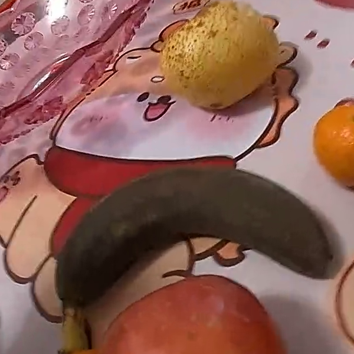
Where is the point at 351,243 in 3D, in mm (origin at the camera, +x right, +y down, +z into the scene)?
(79, 27, 148)

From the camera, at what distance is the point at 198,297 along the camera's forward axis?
0.10m

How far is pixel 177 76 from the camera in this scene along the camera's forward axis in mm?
201

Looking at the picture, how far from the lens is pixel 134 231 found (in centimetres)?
16.5

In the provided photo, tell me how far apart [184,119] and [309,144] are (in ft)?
0.27

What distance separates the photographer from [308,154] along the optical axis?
18.4cm

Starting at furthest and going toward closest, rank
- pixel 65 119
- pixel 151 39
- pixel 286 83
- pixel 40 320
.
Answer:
pixel 151 39, pixel 65 119, pixel 286 83, pixel 40 320

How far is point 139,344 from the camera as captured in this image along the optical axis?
0.302 ft

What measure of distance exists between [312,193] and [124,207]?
92mm

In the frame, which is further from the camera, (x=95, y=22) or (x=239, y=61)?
(x=95, y=22)

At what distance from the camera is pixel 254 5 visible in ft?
0.97

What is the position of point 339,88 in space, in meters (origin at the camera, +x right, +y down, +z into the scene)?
(0.098, -0.061, 0.207)

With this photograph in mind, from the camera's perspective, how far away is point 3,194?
0.26 meters

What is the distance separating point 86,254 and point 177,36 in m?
0.13

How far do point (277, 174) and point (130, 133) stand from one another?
105mm

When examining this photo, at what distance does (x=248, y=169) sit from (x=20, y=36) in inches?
12.55

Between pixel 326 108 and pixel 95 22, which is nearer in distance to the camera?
pixel 326 108

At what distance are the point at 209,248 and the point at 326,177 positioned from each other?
0.07 metres

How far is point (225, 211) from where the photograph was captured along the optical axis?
0.15 meters

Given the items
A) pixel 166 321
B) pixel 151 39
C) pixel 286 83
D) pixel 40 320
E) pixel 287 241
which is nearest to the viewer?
pixel 166 321

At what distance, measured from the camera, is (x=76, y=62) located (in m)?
0.19

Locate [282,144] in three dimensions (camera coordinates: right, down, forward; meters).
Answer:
(0.057, -0.019, 0.194)

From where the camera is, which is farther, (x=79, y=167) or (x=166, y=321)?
(x=79, y=167)
